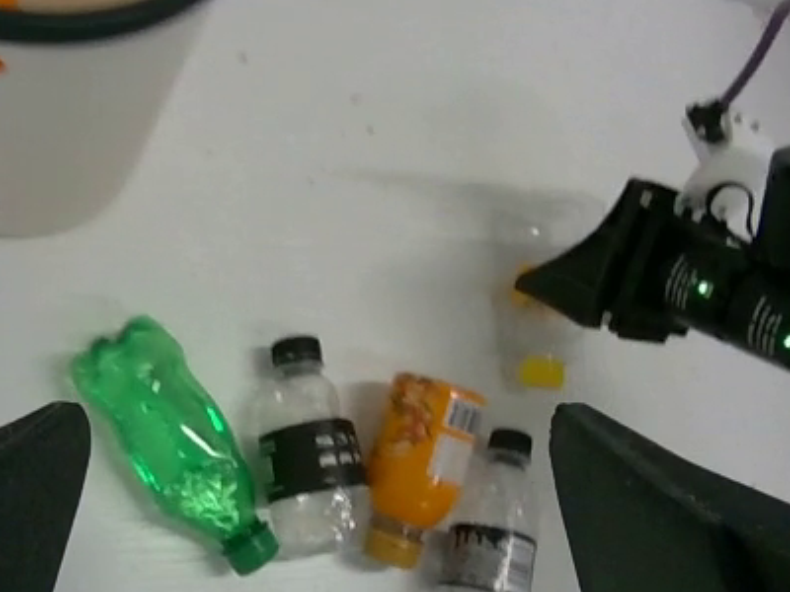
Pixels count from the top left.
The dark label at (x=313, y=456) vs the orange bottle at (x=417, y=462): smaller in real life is the dark label.
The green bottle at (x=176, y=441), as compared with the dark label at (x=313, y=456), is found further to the left in the image.
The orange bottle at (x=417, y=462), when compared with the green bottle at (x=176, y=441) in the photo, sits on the right.
